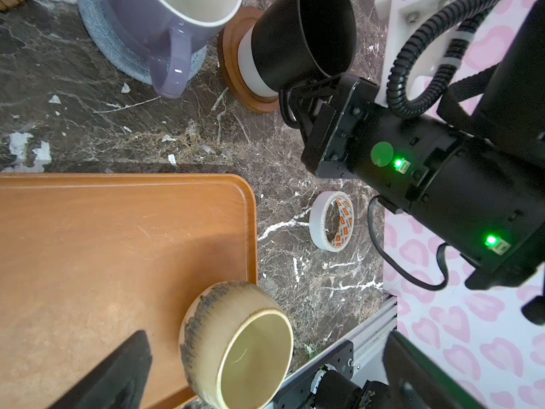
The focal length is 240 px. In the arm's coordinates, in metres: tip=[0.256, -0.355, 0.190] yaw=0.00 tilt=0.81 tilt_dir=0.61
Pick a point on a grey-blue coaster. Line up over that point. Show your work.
Grey-blue coaster: pixel (126, 60)
Spot straight below the gripper: (137, 258)
Offset right in the picture ≈ -0.007 m
Offset up in the picture ≈ 0.163 m
Picture right, in the arm's axes = (cos(yaw), sin(yaw)) = (cos(0.00), sin(0.00)) = (1.000, 0.000)
Picture up, in the arm's axes = (-sin(yaw), cos(yaw)) = (0.000, 1.000)
Move = offset right × picture right + offset up × picture up = -0.007 × (1.000, 0.000) + 0.163 × (0.000, 1.000) = (-0.007, 0.163) m
New position = tip + move = (0.256, -0.355) + (-0.007, 0.163) = (0.249, -0.192) m
Distance to move = √((-0.007)² + 0.163²) = 0.163 m
Already lined up (within 0.02 m)? 0.163 ≥ 0.02, so no
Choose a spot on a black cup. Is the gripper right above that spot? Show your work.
Black cup: pixel (308, 53)
Spot straight below the gripper: (137, 258)
Offset right in the picture ≈ 0.109 m
Offset up in the picture ≈ 0.168 m
Picture right, in the arm's axes = (cos(yaw), sin(yaw)) = (cos(0.00), sin(0.00)) = (1.000, 0.000)
Picture up, in the arm's axes = (-sin(yaw), cos(yaw)) = (0.000, 1.000)
Move = offset right × picture right + offset up × picture up = 0.109 × (1.000, 0.000) + 0.168 × (0.000, 1.000) = (0.109, 0.168) m
New position = tip + move = (0.256, -0.355) + (0.109, 0.168) = (0.365, -0.187) m
Distance to move = √(0.109² + 0.168²) = 0.200 m
Lined up (within 0.02 m)? 0.200 ≥ 0.02, so no
